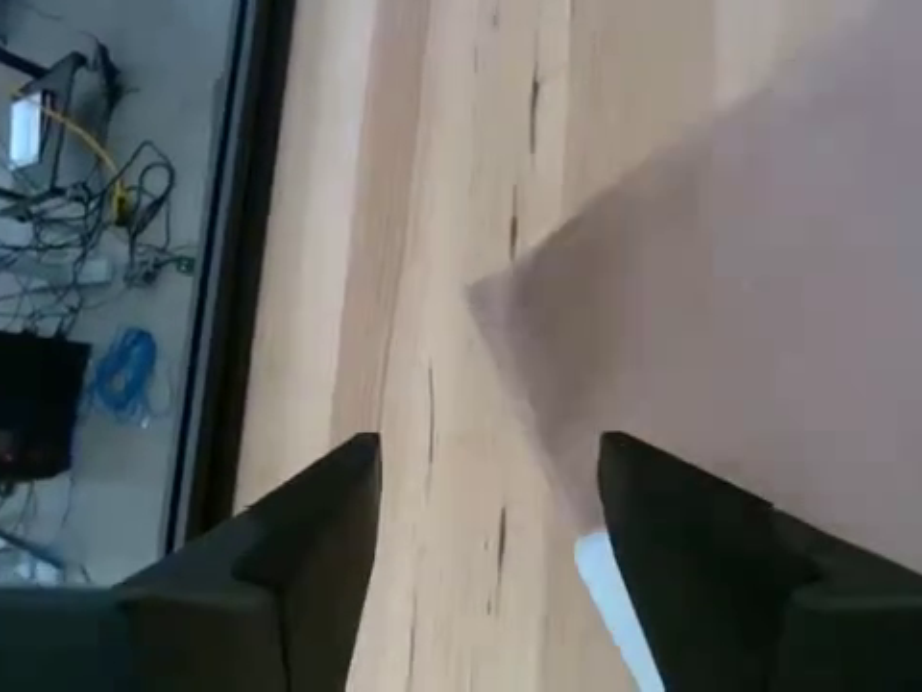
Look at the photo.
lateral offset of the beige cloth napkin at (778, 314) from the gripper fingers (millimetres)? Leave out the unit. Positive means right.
+69
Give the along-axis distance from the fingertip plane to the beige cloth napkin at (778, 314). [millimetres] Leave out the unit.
44
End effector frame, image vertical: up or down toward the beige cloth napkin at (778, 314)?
up
